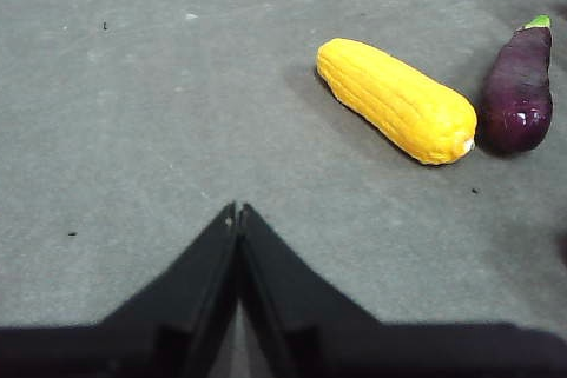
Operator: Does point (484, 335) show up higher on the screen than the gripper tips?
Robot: no
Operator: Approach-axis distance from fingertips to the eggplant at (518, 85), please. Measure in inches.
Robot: 7.7
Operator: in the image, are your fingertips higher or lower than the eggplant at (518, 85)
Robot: lower
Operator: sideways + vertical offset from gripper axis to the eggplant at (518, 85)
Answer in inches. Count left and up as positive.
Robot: [-6.7, -1.0]
